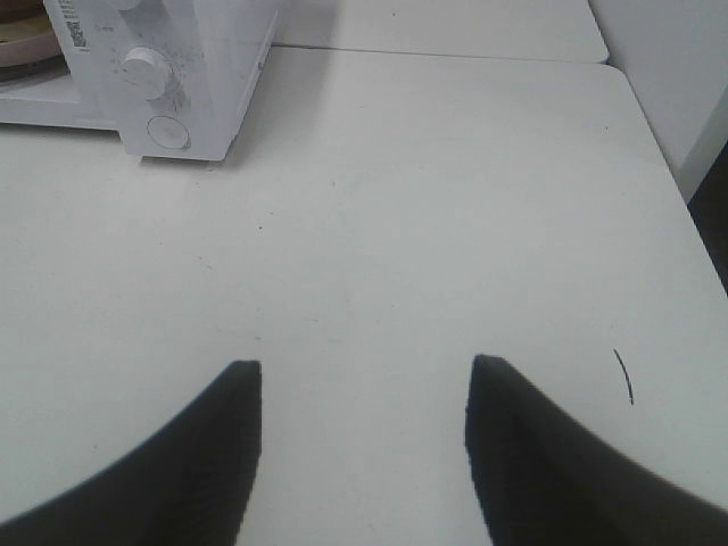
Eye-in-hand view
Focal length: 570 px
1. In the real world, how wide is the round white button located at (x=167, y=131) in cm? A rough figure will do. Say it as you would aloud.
Four centimetres
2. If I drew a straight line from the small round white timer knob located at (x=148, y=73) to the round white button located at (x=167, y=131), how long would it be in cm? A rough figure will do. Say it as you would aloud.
Seven centimetres
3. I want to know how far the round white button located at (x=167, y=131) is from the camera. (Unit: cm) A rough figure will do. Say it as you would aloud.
Fifty centimetres
